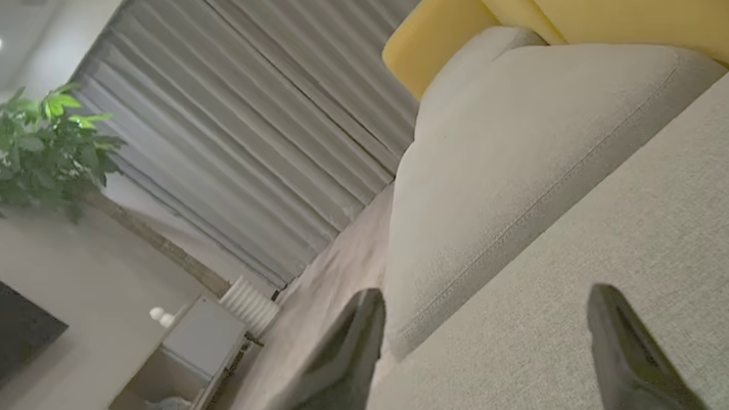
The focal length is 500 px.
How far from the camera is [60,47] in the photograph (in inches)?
151.23

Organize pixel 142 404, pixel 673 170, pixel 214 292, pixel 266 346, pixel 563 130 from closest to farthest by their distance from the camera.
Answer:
pixel 673 170 < pixel 563 130 < pixel 142 404 < pixel 266 346 < pixel 214 292

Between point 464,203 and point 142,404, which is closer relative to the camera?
point 464,203

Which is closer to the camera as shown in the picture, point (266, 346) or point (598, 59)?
point (598, 59)

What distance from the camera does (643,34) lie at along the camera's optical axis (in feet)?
2.43

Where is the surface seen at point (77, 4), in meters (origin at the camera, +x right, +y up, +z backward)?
(-1.764, 1.243, -3.734)

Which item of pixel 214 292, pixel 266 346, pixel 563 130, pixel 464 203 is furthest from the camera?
pixel 214 292

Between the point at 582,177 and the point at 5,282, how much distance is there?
10.181 ft

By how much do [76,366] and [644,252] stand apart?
3.06 metres

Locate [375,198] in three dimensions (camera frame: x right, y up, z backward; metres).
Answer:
(0.091, 0.043, -3.833)

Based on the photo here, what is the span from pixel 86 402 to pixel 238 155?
74.50 inches

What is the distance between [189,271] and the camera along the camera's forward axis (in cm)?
350.9

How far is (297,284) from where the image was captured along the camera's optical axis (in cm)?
387.3

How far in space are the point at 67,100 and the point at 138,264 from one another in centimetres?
102.0

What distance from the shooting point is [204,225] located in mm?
4167

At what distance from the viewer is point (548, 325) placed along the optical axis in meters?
0.29

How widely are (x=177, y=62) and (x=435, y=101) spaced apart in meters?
2.36

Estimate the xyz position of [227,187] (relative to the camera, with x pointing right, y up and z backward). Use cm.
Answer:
(-97.3, 11.3, -404.7)

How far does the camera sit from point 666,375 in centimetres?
6.8

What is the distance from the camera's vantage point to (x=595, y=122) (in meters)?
0.57

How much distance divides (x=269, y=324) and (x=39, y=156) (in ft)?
5.09

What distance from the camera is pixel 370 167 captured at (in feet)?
12.59

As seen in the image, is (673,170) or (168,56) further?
(168,56)
